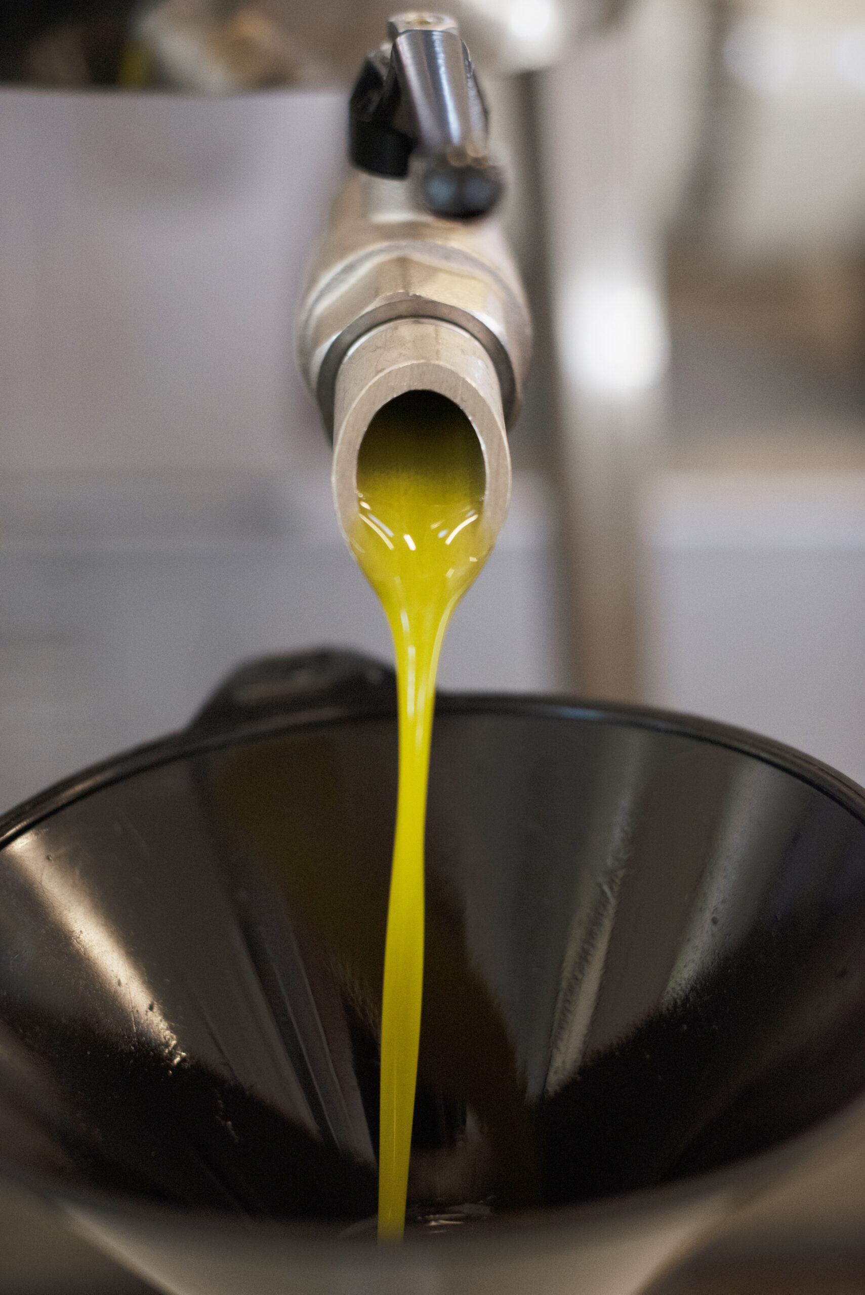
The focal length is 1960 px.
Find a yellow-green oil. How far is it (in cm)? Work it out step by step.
Pixel: (414, 599)
Edges: (395, 1233), (427, 391)
Size in pixels = √((427 − 395)² + (1233 − 391)²) = 843 px
True size ≈ 15.1 cm
Distance from the camera = focal length × true size / size in pixels = 1960 × 15.1 / 843 = 35.1 cm
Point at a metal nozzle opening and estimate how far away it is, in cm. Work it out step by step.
Pixel: (418, 373)
Edges: (341, 365), (506, 443)
Size in pixels = √((506 − 341)² + (443 − 365)²) = 183 px
True size ≈ 2.9 cm
Distance from the camera = focal length × true size / size in pixels = 1960 × 2.9 / 183 = 31.1 cm
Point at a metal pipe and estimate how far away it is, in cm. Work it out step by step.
Pixel: (414, 267)
Edges: (348, 531), (418, 14)
Size in pixels = √((418 − 348)² + (531 − 14)²) = 522 px
True size ≈ 8.4 cm
Distance from the camera = focal length × true size / size in pixels = 1960 × 8.4 / 522 = 31.5 cm
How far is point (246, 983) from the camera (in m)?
0.36
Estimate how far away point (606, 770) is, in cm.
37.2
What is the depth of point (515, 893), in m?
0.38
